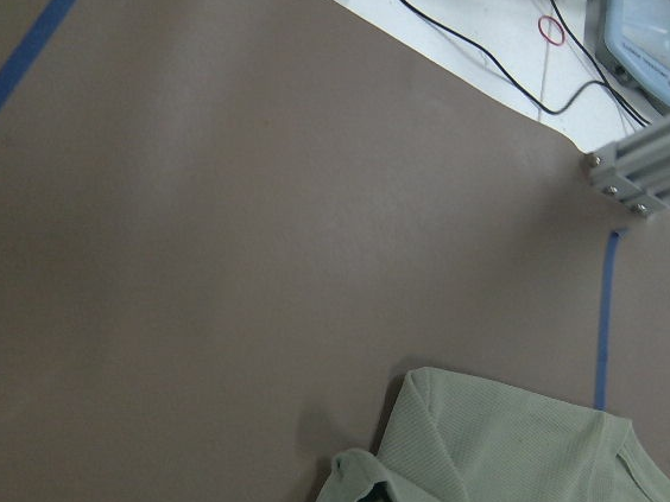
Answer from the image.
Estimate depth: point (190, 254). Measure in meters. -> 0.274
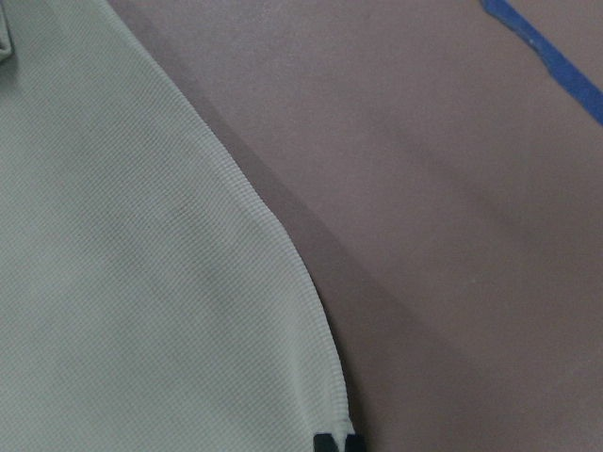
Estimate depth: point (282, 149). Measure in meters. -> 0.202
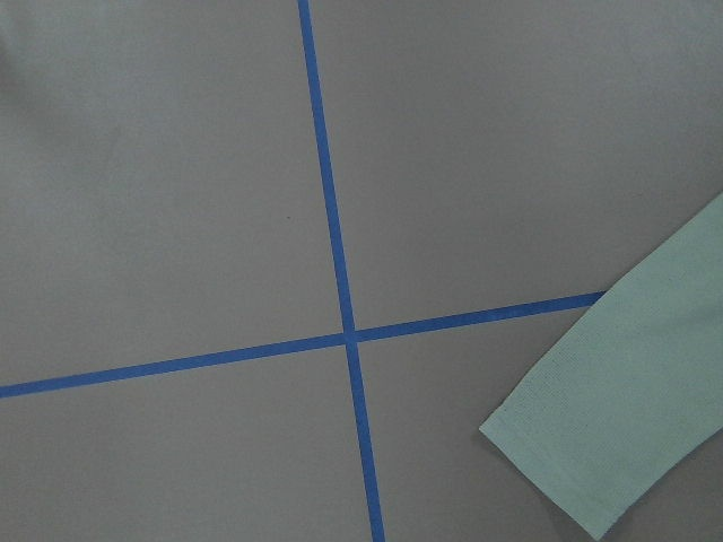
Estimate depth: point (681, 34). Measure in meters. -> 0.456
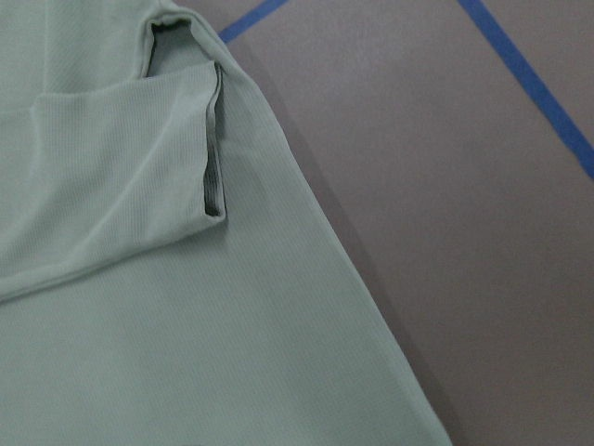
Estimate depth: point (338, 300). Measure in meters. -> 0.218
